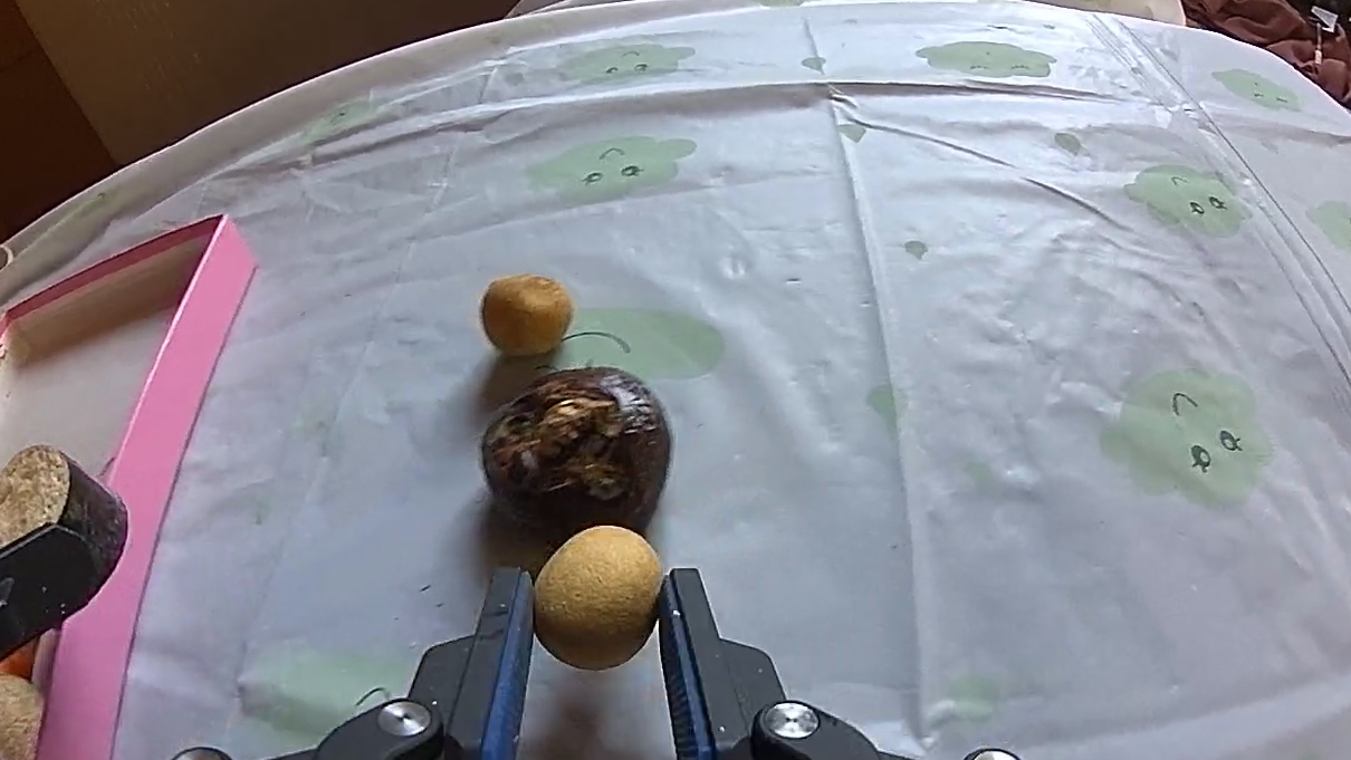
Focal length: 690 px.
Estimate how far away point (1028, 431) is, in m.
0.150
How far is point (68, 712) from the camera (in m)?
0.134
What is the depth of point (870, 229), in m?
0.206
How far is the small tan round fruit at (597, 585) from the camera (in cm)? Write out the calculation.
Real size ≈ 2.7 cm
Edges: (581, 670), (609, 526)
Size in the image = √((609 - 581)² + (670 - 526)²) = 147 px
Depth = focal length · real size / size in the image = 690 · 2.7 / 147 = 12.7 cm
